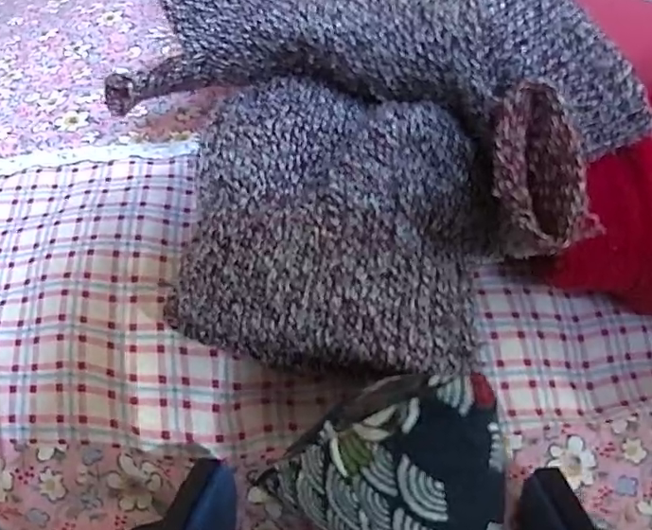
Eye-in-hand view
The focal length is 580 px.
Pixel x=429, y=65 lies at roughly 12.6 cm from the camera.
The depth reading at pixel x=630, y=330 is 15.7 cm.
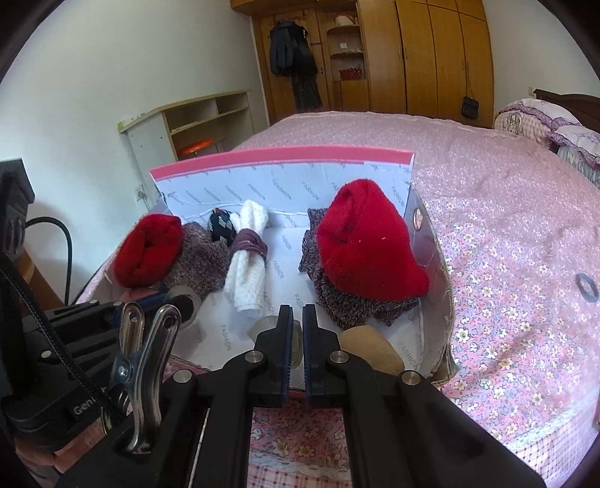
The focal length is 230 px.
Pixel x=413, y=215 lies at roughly 17.3 cm from the camera.
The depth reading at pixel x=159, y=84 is 107.8 cm.
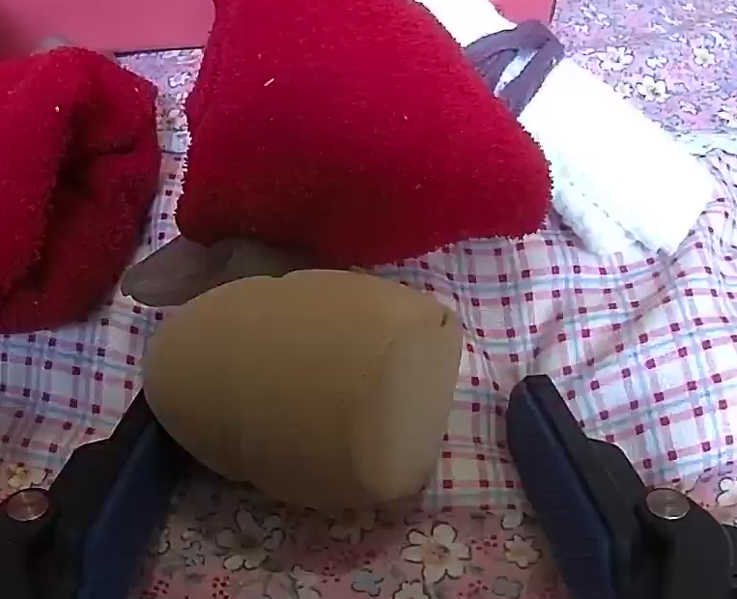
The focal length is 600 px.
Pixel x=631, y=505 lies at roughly 7.9 cm from the camera.
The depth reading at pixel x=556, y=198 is 13.7 cm.
